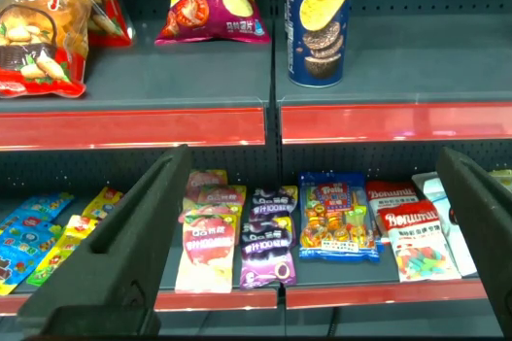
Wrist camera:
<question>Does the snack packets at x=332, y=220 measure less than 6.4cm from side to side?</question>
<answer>No.</answer>
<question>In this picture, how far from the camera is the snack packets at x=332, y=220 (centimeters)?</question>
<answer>68.8</answer>
